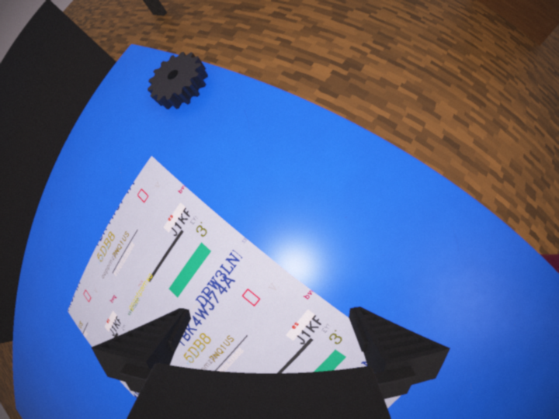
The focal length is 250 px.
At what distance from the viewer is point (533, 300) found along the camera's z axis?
0.446 feet

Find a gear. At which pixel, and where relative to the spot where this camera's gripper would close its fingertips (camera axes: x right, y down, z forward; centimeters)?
(181, 84), offset (-8.2, -16.3, 8.0)

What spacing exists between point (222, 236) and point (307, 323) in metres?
0.091

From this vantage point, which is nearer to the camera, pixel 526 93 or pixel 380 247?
pixel 380 247

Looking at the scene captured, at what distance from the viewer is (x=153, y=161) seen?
20.6 cm

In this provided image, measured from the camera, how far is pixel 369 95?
0.980 metres

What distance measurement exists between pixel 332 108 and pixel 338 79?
0.163 meters

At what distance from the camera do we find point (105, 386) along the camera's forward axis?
7.20 inches

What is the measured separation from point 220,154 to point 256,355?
162 mm

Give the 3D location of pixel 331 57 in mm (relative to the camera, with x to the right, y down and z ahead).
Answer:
(250, -724, 1034)

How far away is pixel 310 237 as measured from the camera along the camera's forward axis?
6.96 inches

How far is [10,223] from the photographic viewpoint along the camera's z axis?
0.320 m

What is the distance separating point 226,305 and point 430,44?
150.8cm

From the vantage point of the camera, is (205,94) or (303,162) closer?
(303,162)

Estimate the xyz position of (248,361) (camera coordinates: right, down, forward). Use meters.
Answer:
(-0.024, 0.118, 0.169)

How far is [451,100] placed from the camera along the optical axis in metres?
0.921

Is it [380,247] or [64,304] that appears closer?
[380,247]

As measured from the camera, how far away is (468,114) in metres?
0.900
